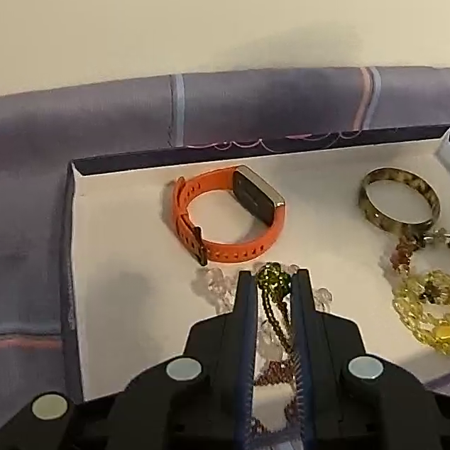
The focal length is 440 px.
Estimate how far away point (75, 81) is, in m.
0.307
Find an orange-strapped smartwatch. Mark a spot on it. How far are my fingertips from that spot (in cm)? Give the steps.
Where the fingertips would meet: pixel (269, 288), depth ~ 13.1 cm
Orange-strapped smartwatch: pixel (252, 191), depth ~ 27.2 cm
Forward = object depth - fingertip depth = 27.2 - 13.1 = 14.1 cm
Right of the fingertips ~ -1.1 cm
Down from the fingertips ~ -2.4 cm
Distance = sqrt(forward**2 + right**2 + down**2) = sqrt(14.1**2 + (-1.1)**2 + (-2.4)**2) = 14.3 cm
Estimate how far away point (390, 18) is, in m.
0.363
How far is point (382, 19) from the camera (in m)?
0.362
